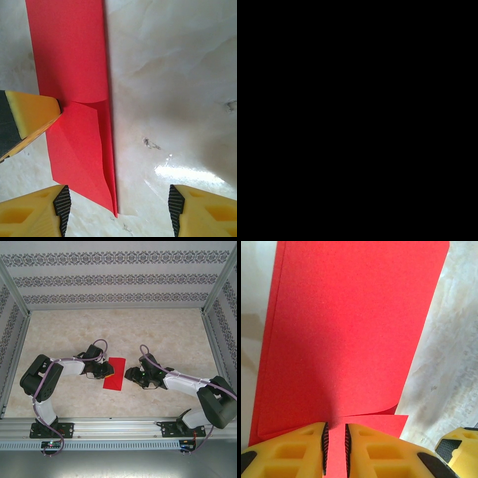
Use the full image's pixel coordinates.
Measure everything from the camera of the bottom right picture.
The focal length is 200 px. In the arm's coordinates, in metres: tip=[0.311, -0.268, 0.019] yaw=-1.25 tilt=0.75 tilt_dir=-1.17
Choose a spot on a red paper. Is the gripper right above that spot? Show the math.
Red paper: at (348, 340)
Going straight down, the gripper lands at: (330, 427)
Offset right in the image ≈ 0.010 m
Offset up in the image ≈ 0.043 m
Image right, in the arm's axes = (cos(yaw), sin(yaw)) = (cos(-1.25), sin(-1.25)) = (0.315, -0.949)
Image up, in the arm's axes = (-sin(yaw), cos(yaw)) = (0.949, 0.315)
Move = offset right * image right + offset up * image up = 0.010 * (0.315, -0.949) + 0.043 * (0.949, 0.315) = (0.044, 0.004) m
Goal = tip + move = (0.311, -0.268) + (0.044, 0.004) = (0.355, -0.264) m
Distance to move = sqrt(0.044^2 + 0.004^2) = 0.044 m
Lined up (within 0.02 m)? 0.044 >= 0.02, so no
